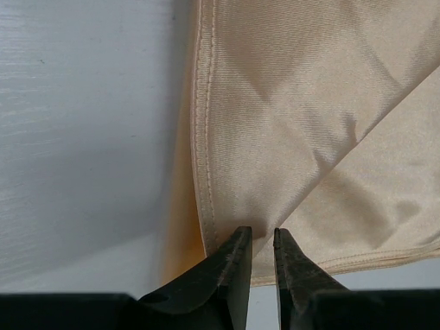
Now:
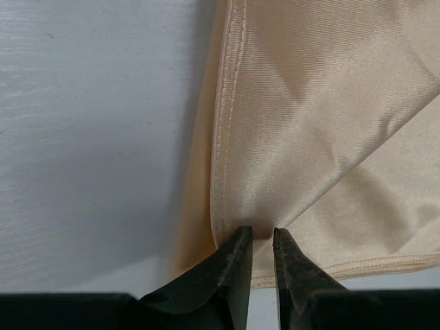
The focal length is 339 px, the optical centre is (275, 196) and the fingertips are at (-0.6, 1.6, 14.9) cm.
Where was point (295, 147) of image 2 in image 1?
[275, 151]
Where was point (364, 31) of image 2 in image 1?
[329, 43]
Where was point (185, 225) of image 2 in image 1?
[172, 225]
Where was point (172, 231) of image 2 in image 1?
[160, 231]
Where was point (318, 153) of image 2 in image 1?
[297, 156]
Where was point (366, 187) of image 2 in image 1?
[344, 188]
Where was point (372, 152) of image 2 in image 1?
[346, 154]
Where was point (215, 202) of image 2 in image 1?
[202, 204]
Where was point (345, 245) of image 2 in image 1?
[328, 243]
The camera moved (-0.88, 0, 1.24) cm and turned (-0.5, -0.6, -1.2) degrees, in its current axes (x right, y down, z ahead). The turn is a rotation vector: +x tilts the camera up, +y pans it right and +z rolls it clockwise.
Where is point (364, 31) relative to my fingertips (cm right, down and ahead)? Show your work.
In image 1: (329, 43)
Lens distortion: small
With the camera's turn undone = (329, 43) rotated by (0.5, 0.6, 1.2) degrees = (336, 40)
Shift in x = 336 - 364 = -28 px
Pixels from centre = 336 - 275 = 61 px
Depth = (focal length * move right - pixels from centre * move ahead) / shift = (339 * (-0.88) - 61 * 1.24) / (-28) = (-298.32 - 75.64) / (-28) = -373.96 / (-28) = 13.4 cm
Right of the camera = (x - centre x) * depth / focal length = (364 - 275) * 13.4 / 339 = 3.5 cm
Down from the camera = (y - centre y) * depth / focal length = (31 - 196) * 13.4 / 339 = -6.5 cm
From the fingertips = (right, down, depth) - fingertips = (3.5, -6.5, 13.4) - (-0.6, 1.6, 14.9) = (4.1, -8.1, -1.5) cm
Would the fingertips close on that exact spot? no
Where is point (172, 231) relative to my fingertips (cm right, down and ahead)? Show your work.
In image 1: (160, 231)
Lens distortion: small
With the camera's turn undone = (160, 231) rotated by (0.5, 0.6, 1.2) degrees = (163, 226)
Shift in x = 163 - 172 = -9 px, too small to triangulate
Depth: about 14.6 cm
Right of the camera = (x - centre x) * depth / focal length = (172 - 275) * 14.6 / 339 = -4.4 cm
Down from the camera = (y - centre y) * depth / focal length = (231 - 196) * 14.6 / 339 = 1.5 cm
From the fingertips = (right, down, depth) - fingertips = (-4.4, 1.5, 14.6) - (-0.6, 1.6, 14.9) = (-3.8, -0.1, -0.3) cm
Would the fingertips close on that exact spot? maybe
